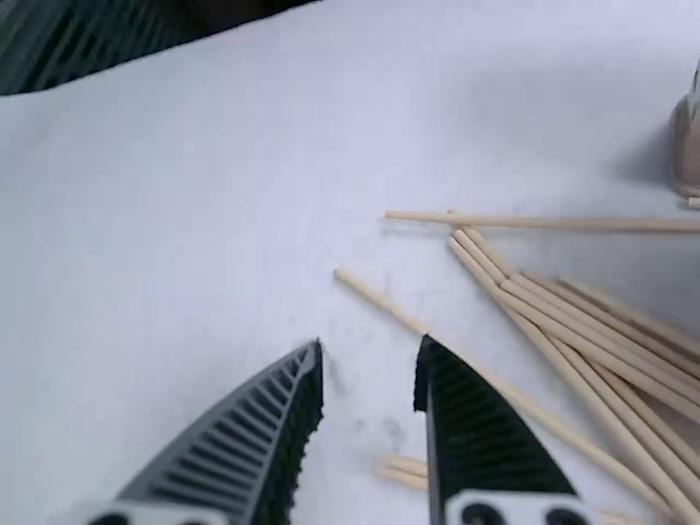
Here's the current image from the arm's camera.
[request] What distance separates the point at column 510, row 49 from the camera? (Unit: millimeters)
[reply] Its depth is about 322 millimeters.
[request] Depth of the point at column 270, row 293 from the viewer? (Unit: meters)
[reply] Looks like 0.283 meters.
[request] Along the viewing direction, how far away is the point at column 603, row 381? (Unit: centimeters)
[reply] Somewhere near 20.1 centimeters.
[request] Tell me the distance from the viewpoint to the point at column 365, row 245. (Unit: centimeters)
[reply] I'd say 27.9 centimeters.
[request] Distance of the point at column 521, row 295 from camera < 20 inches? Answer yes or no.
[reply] Yes
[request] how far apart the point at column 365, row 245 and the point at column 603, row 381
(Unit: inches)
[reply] Best guess: 5.3 inches.
